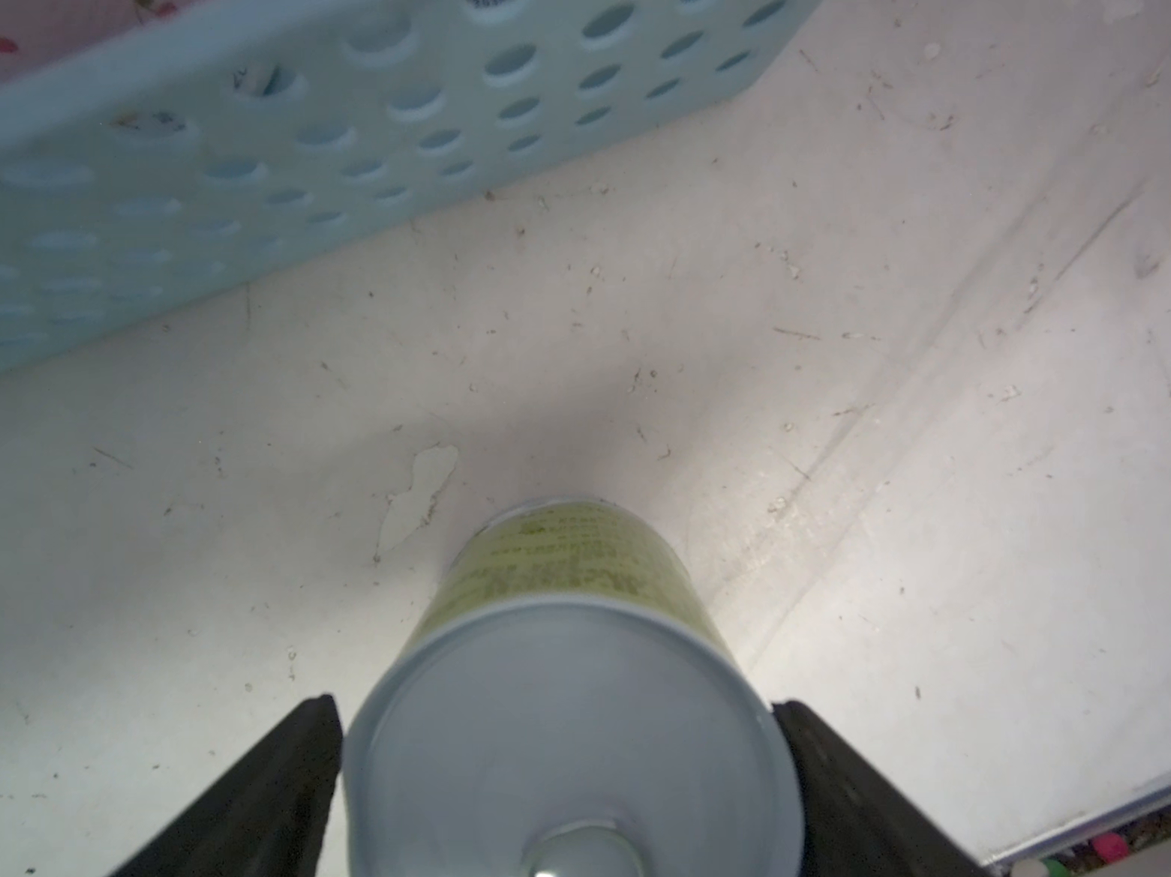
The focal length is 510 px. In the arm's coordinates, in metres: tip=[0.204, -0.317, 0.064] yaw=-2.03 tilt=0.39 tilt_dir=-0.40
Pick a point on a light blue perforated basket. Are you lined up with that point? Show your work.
Light blue perforated basket: at (261, 129)
Where the gripper would land: (556, 729)
Gap right in the picture: about -0.036 m
Gap up in the picture: about 0.089 m
Picture right, in the arm's axes = (cos(yaw), sin(yaw)) = (cos(-2.03), sin(-2.03)) = (-0.443, -0.896)
Picture up, in the arm's axes = (-sin(yaw), cos(yaw)) = (0.896, -0.443)
Move = gap right * picture right + gap up * picture up = -0.036 * (-0.443, -0.896) + 0.089 * (0.896, -0.443) = (0.096, -0.007) m
New position = tip + move = (0.204, -0.317) + (0.096, -0.007) = (0.300, -0.324) m
Length of the move = sqrt(0.096^2 + (-0.007)^2) = 0.096 m
Lined up (within 0.02 m)? 0.096 >= 0.02, so no
